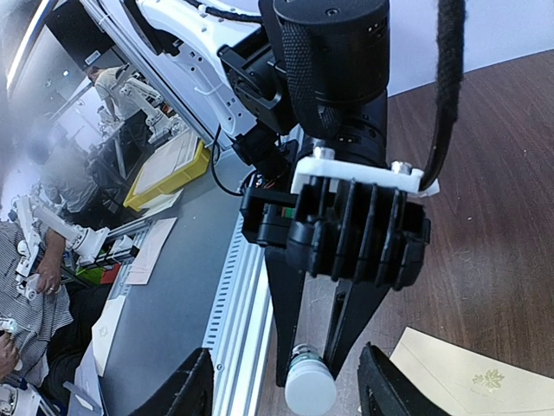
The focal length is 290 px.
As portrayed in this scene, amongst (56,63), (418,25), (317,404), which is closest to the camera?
(317,404)

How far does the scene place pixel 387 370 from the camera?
0.07 metres

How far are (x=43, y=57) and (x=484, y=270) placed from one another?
4.10m

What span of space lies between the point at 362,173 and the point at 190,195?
0.77 m

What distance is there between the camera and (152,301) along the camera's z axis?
58.4cm

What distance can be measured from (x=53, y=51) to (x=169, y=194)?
3.52m

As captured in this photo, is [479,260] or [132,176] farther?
[132,176]

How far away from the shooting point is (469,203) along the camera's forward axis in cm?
34.2

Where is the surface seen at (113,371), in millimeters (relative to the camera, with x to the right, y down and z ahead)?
(-368, 363, 503)

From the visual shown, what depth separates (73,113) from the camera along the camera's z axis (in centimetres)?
295.3

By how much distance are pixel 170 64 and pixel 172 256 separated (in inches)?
19.13

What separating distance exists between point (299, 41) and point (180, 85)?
2.284ft

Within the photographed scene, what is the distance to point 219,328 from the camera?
44.1 centimetres

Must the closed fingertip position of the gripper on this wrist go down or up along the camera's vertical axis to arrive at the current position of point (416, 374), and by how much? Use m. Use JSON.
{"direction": "down", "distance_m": 0.123}

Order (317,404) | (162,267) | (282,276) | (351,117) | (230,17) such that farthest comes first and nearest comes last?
1. (162,267)
2. (230,17)
3. (351,117)
4. (282,276)
5. (317,404)

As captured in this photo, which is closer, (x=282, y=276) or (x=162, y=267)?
(x=282, y=276)

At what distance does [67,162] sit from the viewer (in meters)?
2.64

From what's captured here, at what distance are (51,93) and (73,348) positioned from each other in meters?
3.42

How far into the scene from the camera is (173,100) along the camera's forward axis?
754 mm

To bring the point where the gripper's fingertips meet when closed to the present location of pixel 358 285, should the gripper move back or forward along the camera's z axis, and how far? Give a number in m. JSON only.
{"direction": "forward", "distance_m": 0.044}

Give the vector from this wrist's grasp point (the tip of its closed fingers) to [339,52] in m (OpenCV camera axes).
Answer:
(0.025, -0.126, 0.030)

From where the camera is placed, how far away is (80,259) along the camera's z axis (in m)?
0.90

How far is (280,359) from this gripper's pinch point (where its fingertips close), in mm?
48

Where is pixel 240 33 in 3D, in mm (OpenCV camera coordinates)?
(-37, -156, 233)

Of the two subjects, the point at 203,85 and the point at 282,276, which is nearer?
the point at 282,276

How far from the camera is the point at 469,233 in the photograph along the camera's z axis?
318 millimetres

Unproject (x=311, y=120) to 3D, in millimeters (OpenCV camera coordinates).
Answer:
(18, -51, 170)
